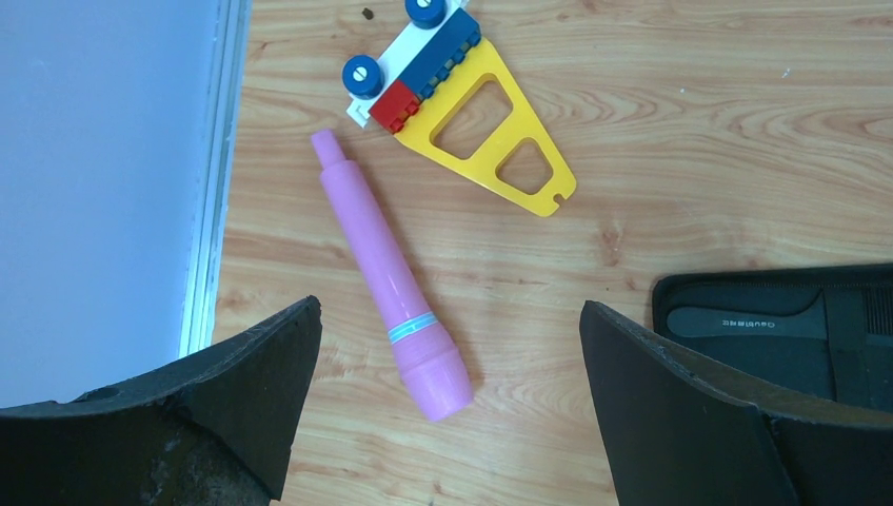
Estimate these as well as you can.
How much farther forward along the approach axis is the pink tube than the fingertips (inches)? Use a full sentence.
Along the tool axis, the pink tube sits beyond the tool tip by 4.6 inches.
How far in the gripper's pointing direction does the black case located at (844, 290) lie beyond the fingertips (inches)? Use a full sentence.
To be level with the black case, the gripper must still advance 3.1 inches.
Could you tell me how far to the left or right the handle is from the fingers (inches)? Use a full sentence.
For the fingers to line up with the handle, the hand should shift 7.5 inches to the right.
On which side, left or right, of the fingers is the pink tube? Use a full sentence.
With respect to the fingers, the pink tube is located on the left.
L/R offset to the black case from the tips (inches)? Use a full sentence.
In the left-right direction, the black case is displaced from the claw by 9.5 inches to the right.
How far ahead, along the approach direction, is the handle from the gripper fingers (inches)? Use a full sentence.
Along the tool axis, the handle sits beyond the tool tip by 2.8 inches.
